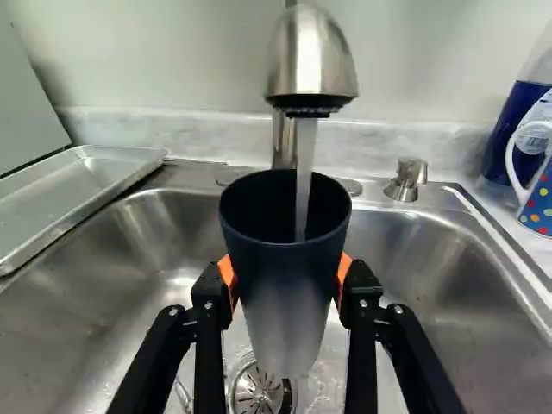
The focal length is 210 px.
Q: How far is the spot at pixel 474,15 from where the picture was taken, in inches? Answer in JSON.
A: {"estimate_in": 11.0}
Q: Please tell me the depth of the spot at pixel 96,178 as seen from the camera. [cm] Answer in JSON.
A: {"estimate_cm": 38.1}
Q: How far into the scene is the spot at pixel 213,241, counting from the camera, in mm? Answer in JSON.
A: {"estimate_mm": 394}
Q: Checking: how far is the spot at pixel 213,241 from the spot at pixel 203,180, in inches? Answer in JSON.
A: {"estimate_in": 4.6}
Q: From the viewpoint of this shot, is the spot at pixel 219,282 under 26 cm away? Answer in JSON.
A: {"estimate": true}
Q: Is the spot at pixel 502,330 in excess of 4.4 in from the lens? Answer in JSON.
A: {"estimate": true}
